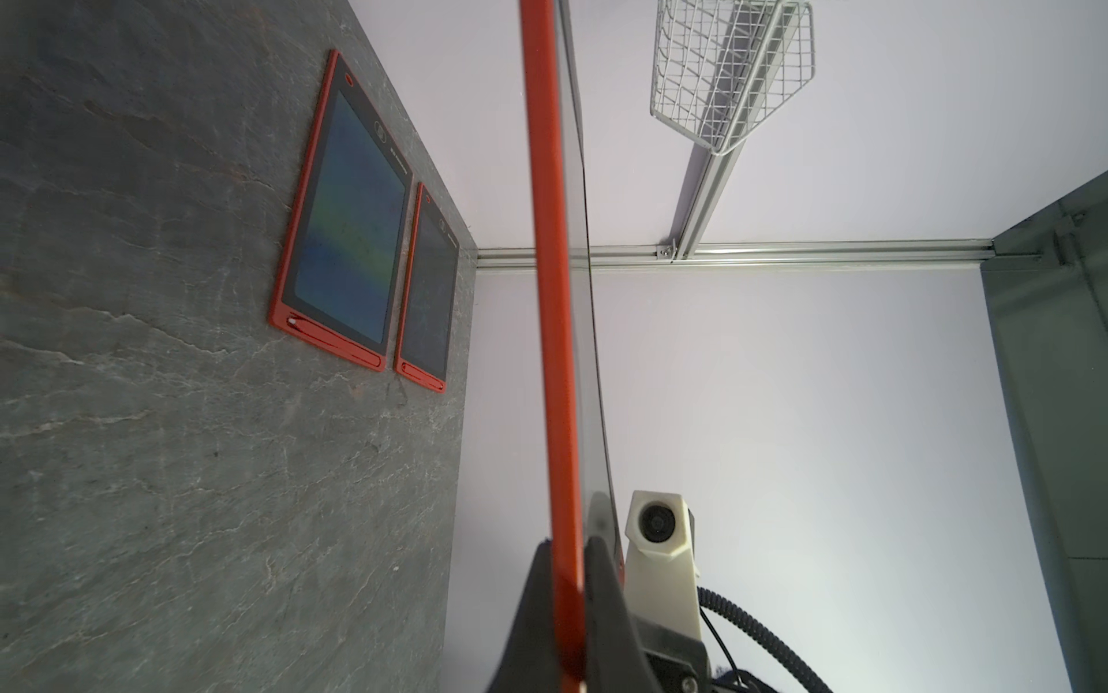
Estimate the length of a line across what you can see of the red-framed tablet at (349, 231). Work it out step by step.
Physical size ≈ 22.4 cm
Endpoints: (324, 349), (376, 111)
Size in pixels = √((376 - 324)² + (349 - 111)²) = 244 px
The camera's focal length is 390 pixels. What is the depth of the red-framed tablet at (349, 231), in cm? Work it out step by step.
Distance from the camera = focal length · physical size / size in pixels = 390 · 22.4 / 244 = 35.8 cm
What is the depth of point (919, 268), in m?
0.73
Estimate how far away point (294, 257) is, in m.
0.27
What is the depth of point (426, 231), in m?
0.50
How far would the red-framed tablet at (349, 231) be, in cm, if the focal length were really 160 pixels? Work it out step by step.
Distance from the camera = focal length · physical size / size in pixels = 160 · 22.4 / 244 = 14.7 cm
